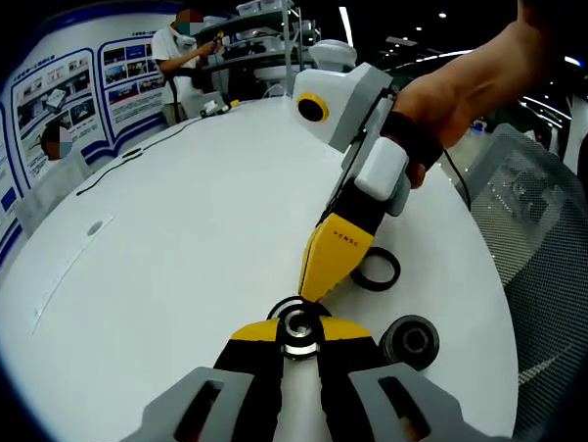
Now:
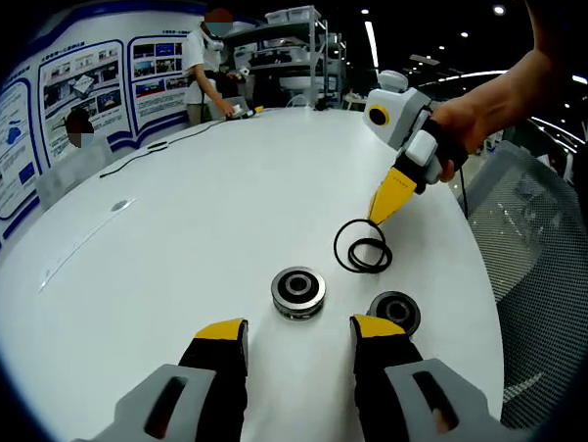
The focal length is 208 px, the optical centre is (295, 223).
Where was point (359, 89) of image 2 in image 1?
hidden
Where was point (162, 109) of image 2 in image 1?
[137, 113]
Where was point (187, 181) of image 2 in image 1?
[162, 193]
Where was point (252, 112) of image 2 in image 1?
[228, 107]
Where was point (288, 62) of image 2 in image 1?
[262, 52]
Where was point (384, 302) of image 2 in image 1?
[401, 330]
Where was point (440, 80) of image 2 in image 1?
[418, 61]
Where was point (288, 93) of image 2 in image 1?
[264, 84]
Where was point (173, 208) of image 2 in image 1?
[149, 227]
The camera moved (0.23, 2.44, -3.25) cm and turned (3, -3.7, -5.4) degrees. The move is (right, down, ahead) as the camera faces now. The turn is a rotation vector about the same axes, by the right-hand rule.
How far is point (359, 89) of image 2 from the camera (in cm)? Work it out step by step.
Match in image 1: hidden, so can't triangulate
Depth ≈ 391.5 cm
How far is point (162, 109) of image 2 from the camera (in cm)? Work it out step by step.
Match in image 1: (137, 113)
Lens distortion: too large to triangulate
Depth ≈ 166.6 cm
